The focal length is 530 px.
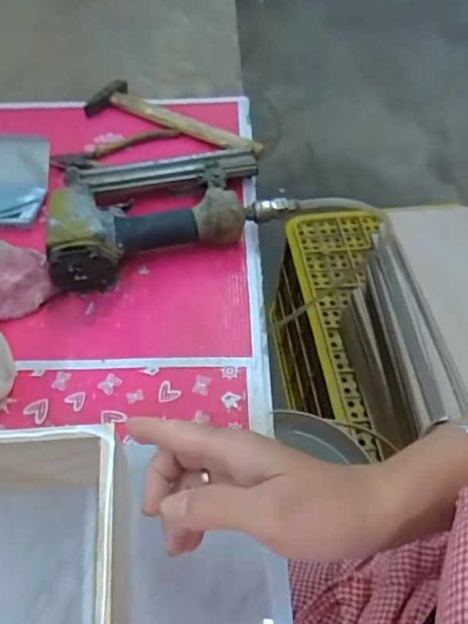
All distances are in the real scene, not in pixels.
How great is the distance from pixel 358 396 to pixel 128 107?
1.853 feet

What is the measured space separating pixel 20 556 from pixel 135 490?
0.09 m

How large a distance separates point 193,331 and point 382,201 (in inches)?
54.81

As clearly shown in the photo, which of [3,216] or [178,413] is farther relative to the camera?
[3,216]

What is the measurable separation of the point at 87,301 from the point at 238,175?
22.4 centimetres

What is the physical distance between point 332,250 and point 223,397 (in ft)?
2.32

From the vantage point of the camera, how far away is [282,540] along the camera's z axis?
0.26m

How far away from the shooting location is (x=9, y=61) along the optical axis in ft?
2.60

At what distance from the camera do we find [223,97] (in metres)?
0.73

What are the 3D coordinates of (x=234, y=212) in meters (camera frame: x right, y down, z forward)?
(0.000, -0.098, 0.529)

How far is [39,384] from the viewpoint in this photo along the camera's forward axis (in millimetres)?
458

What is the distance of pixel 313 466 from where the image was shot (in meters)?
0.28

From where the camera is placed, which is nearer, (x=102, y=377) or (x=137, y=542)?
(x=137, y=542)

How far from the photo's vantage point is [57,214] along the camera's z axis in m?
0.50

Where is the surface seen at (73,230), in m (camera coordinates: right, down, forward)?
(-0.149, -0.076, 0.488)

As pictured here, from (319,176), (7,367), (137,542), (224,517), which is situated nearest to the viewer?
(224,517)

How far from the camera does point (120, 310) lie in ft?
1.68

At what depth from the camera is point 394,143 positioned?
1.80m

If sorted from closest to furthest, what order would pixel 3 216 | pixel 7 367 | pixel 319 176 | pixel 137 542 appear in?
pixel 137 542 < pixel 7 367 < pixel 3 216 < pixel 319 176

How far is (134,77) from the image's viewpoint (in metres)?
0.76

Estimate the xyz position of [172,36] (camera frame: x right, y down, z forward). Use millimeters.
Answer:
(-102, -447, 880)

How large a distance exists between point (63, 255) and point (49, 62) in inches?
19.09

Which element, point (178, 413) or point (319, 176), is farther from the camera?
point (319, 176)
